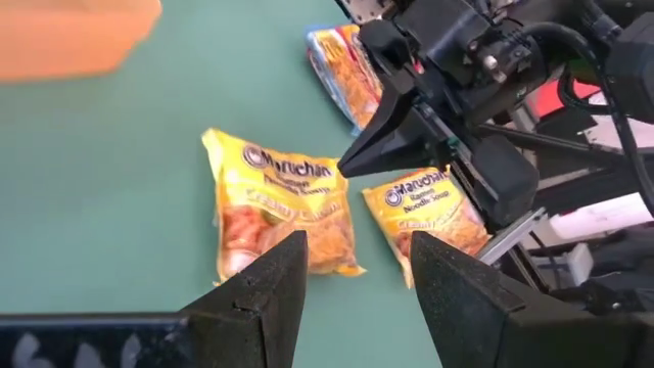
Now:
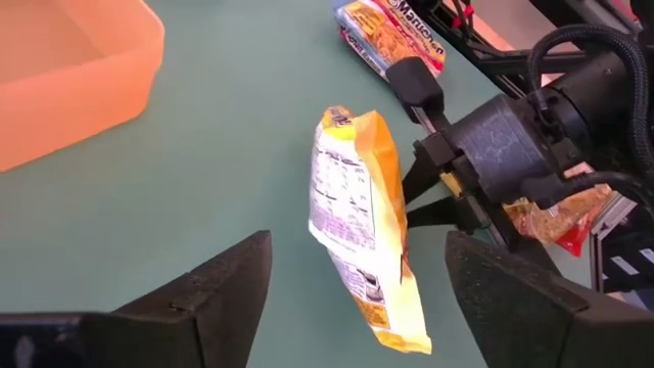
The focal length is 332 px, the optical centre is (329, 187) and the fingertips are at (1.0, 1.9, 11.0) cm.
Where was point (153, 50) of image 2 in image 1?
[144, 21]
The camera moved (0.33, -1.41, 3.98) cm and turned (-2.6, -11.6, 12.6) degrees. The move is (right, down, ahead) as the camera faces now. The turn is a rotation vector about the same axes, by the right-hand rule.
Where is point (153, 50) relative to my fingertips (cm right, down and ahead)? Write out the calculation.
In image 1: (144, 21)
Lens distortion: small
Corrected for the turn = (144, 21) rotated by (2.6, 11.6, -12.6) degrees = (191, 53)
Shift in x = 191 - 153 = 38 px
Pixels from centre = 191 - 329 = -138 px
Depth = (focal length * move right - pixels from centre * move ahead) / shift = (332 * 0.33 - (-138) * 3.98) / 38 = (109.56 - (-549.24)) / 38 = 658.8 / 38 = 17.3 cm
Right of the camera = (x - centre x) * depth / focal length = (153 - 329) * 17.3 / 332 = -9.2 cm
Down from the camera = (y - centre y) * depth / focal length = (50 - 187) * 17.3 / 332 = -7.1 cm
From the fingertips = (right, down, depth) - fingertips = (-9.2, -7.1, 17.3) - (1.0, 1.9, 11.0) = (-10.2, -9.0, 6.3) cm
Would closing now pinch that exact spot? no
